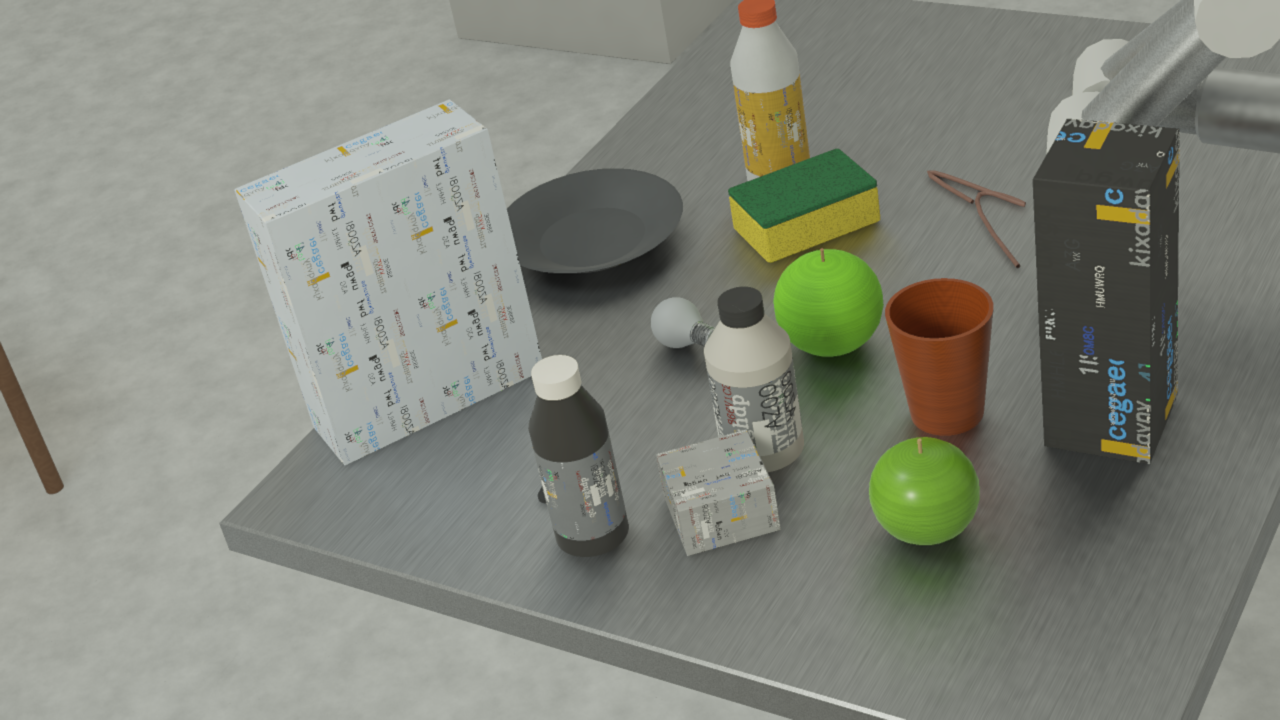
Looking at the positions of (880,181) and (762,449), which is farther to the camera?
(880,181)

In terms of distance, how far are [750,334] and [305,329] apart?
311 millimetres

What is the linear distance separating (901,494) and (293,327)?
1.461ft

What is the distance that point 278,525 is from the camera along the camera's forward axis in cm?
134.7

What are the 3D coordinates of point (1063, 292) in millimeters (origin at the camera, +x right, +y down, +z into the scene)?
(267, -43, 1200)

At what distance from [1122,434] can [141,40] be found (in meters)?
3.345

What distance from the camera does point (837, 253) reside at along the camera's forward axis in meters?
1.381

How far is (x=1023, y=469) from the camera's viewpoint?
1269mm

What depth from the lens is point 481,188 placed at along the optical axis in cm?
134.2

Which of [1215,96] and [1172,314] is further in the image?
[1215,96]

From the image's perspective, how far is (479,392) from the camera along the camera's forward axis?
56.02 inches

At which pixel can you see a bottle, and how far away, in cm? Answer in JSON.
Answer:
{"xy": [575, 461], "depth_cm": 121.9}

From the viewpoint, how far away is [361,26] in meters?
4.061

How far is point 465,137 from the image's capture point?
1316mm

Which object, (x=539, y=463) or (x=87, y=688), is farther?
(x=87, y=688)

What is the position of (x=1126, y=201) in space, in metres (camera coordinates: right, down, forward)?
(0.291, -0.095, 1.139)

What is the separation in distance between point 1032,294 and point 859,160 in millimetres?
252

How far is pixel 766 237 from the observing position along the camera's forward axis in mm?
1498
